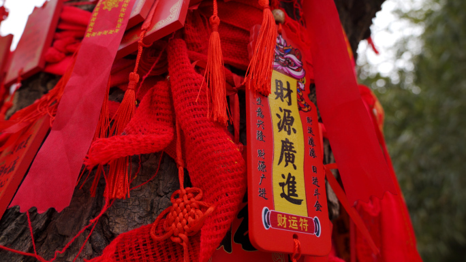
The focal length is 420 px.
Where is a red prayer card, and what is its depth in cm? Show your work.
Location: (287, 160)
Edge pixels: (281, 36), (291, 252)
Size in pixels = √((291 - 281)² + (252 - 36)²) = 216 px
Actual size ≈ 12.0 cm
Distance = focal length · actual size / size in pixels = 420 · 12.0 / 216 = 23.3 cm
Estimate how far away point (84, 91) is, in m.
0.238
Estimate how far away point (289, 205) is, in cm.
22.4
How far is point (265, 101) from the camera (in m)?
0.241
